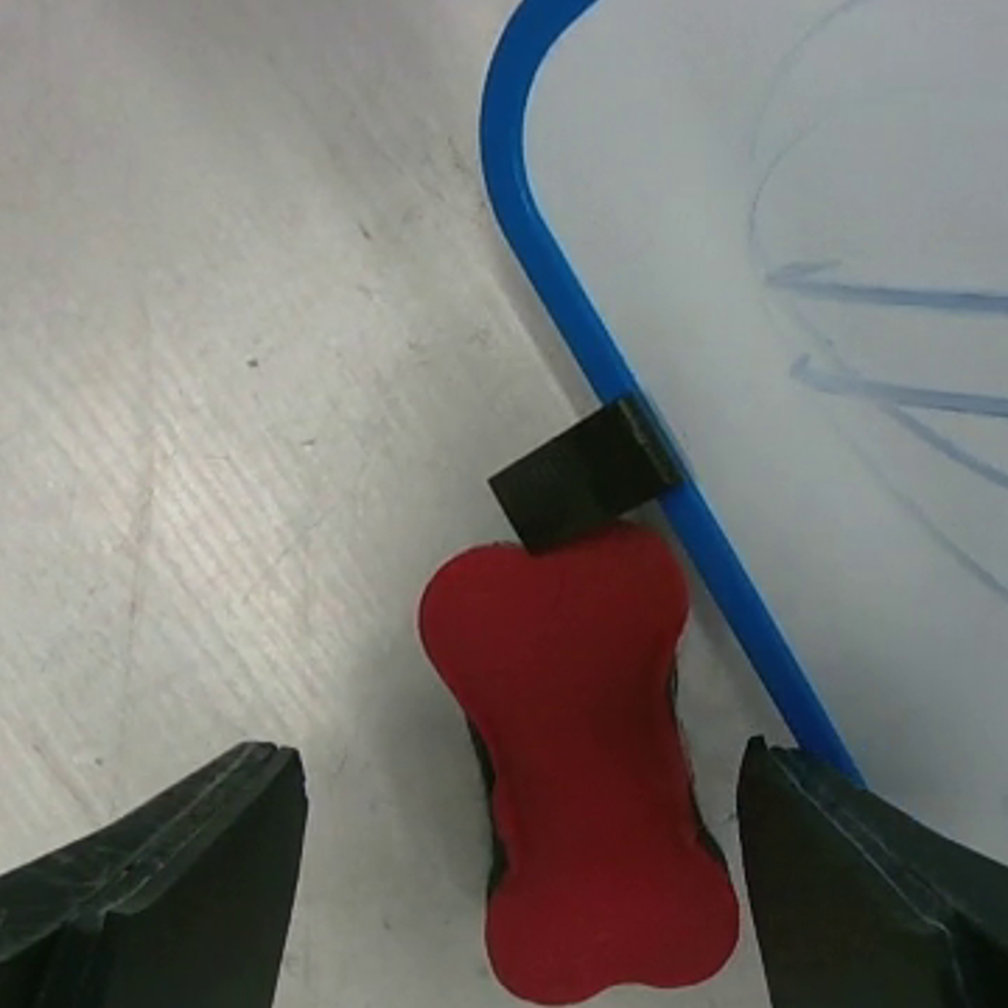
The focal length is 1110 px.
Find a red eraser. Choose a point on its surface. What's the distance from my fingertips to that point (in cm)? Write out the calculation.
Where the fingertips would meet: pixel (498, 751), depth ≈ 14.9 cm
Red eraser: pixel (555, 645), depth ≈ 16.0 cm
Ahead = object depth - fingertip depth = 16.0 - 14.9 = 1.1 cm
Right of the fingertips ≈ 0.8 cm
Down from the fingertips ≈ -1.4 cm
Total distance = √(ahead² + right² + down²) = √(1.1² + 0.8² + (-1.4)²) = 2.0 cm
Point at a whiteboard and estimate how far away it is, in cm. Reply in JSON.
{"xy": [995, 267], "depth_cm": 11.4}
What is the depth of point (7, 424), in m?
0.177
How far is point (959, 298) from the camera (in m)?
0.117
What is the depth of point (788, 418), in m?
0.133
